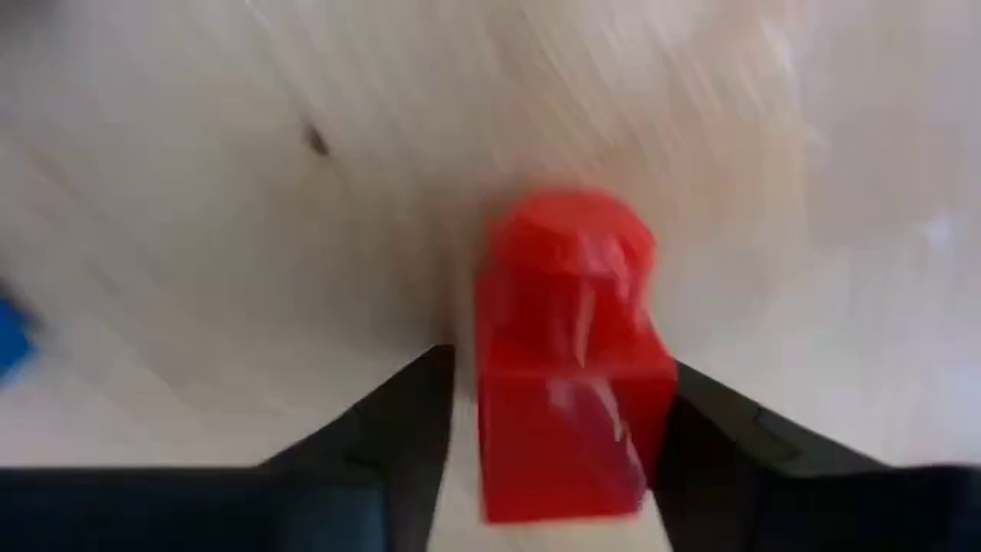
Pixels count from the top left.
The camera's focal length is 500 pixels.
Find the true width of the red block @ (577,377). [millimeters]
29
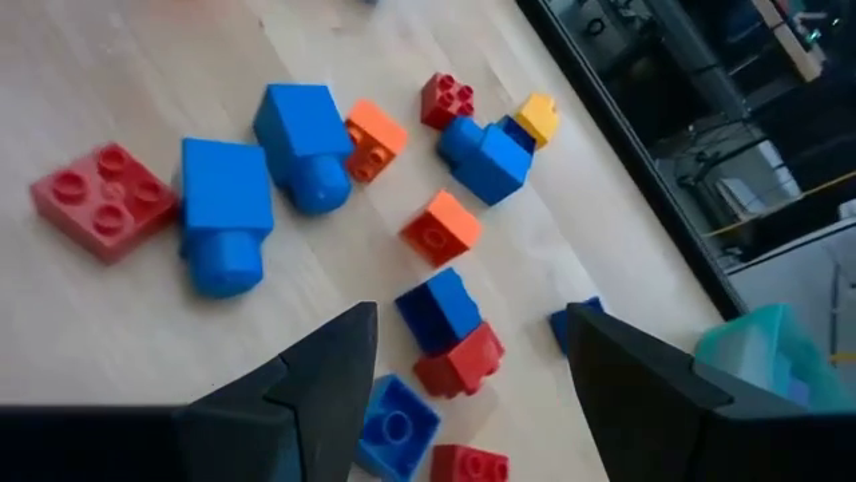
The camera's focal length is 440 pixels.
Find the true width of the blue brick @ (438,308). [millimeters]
35
